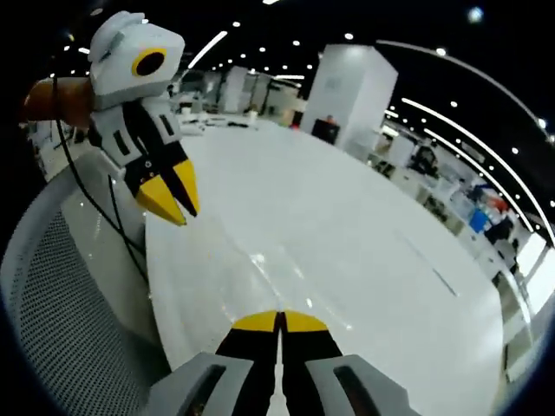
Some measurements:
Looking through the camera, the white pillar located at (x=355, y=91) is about 194.2 cm away.
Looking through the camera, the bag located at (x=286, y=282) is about 24.4 cm away.
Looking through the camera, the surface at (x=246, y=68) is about 366.2 cm away.
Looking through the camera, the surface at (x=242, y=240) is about 28.6 cm away.
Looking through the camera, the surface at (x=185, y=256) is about 23.1 cm away.
